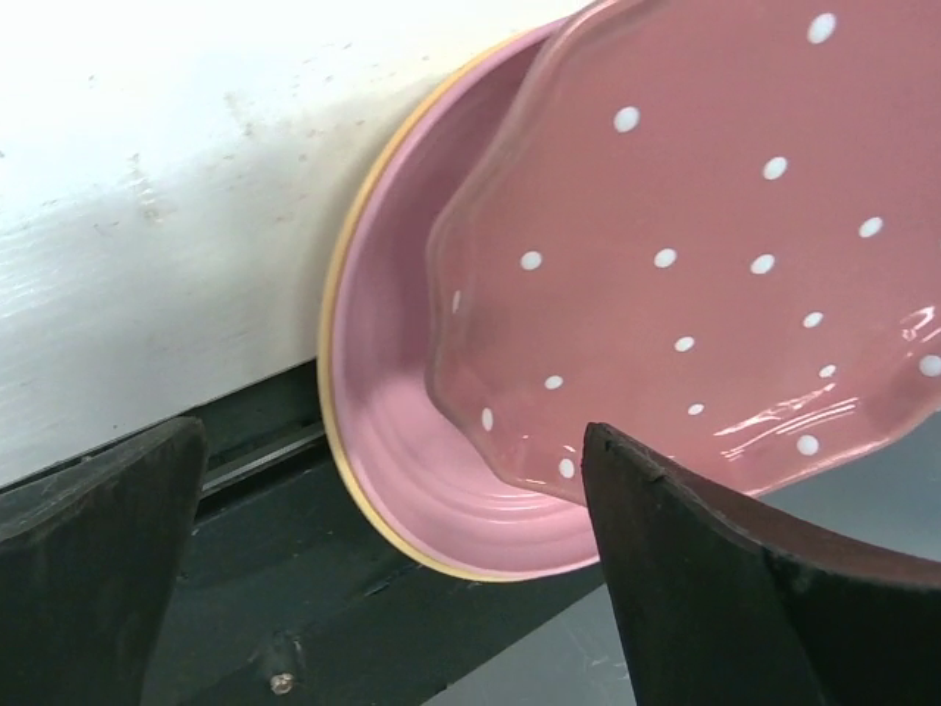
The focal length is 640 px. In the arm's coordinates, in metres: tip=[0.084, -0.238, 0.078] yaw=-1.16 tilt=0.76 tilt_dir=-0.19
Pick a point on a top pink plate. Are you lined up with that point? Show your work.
Top pink plate: at (735, 250)
Spot straight below the gripper: (328, 383)
Error right in the image ≈ 0.107 m
Error up in the image ≈ 0.038 m
Image right, in the arm's axes = (cos(yaw), sin(yaw)) = (cos(-1.16), sin(-1.16)) = (0.399, -0.917)
Image up, in the arm's axes = (-sin(yaw), cos(yaw)) = (0.917, 0.399)
Move = error right × image right + error up × image up = 0.107 × (0.399, -0.917) + 0.038 × (0.917, 0.399) = (0.078, -0.083) m
Goal = tip + move = (0.084, -0.238) + (0.078, -0.083) = (0.162, -0.321) m
Length of the move = √(0.078² + (-0.083)²) = 0.114 m
Lined up (within 0.02 m)? 0.114 ≥ 0.02, so no
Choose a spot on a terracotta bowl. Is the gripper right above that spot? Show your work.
Terracotta bowl: at (484, 530)
Spot straight below the gripper: (328, 383)
Error right in the image ≈ 0.062 m
Error up in the image ≈ -0.068 m
Image right, in the arm's axes = (cos(yaw), sin(yaw)) = (cos(-1.16), sin(-1.16)) = (0.399, -0.917)
Image up, in the arm's axes = (-sin(yaw), cos(yaw)) = (0.917, 0.399)
Move = error right × image right + error up × image up = 0.062 × (0.399, -0.917) + (-0.068) × (0.917, 0.399) = (-0.038, -0.084) m
Goal = tip + move = (0.084, -0.238) + (-0.038, -0.084) = (0.046, -0.322) m
Length of the move = √((-0.038)² + (-0.084)²) = 0.092 m
Lined up (within 0.02 m)? 0.092 ≥ 0.02, so no
